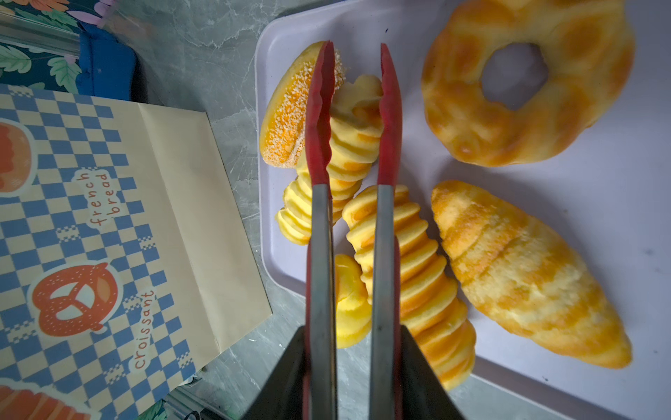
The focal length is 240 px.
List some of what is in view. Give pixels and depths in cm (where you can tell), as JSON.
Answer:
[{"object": "ring doughnut", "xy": [526, 102]}, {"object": "croissant", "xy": [526, 268], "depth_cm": 13.0}, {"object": "sugared bun", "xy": [287, 120], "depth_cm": 17.5}, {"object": "small yellow bun", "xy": [350, 309], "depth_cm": 17.6}, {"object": "twisted roll", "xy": [350, 138], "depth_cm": 15.1}]

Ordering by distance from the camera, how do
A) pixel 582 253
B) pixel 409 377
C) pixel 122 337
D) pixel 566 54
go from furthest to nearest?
pixel 122 337, pixel 582 253, pixel 566 54, pixel 409 377

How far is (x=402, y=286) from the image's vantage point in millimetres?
159

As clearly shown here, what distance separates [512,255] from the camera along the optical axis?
5.31 inches

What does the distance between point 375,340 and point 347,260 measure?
0.115 metres

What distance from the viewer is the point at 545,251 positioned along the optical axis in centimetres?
13.0

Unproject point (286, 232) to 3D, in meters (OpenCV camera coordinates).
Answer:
(-0.052, 0.023, 0.190)

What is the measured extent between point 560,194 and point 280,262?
27.7 centimetres

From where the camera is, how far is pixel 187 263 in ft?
0.851

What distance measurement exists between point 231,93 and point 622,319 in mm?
402

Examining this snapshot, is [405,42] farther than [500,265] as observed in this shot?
Yes

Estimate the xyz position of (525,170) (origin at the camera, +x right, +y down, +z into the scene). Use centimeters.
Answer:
(11.9, -2.0, 16.1)

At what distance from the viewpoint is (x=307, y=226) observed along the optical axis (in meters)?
0.182

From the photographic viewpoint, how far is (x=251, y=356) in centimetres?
36.9

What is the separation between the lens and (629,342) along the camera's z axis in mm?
135

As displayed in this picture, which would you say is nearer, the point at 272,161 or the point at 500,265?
the point at 500,265

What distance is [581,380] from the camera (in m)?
0.165

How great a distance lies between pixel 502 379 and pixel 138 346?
1.028ft
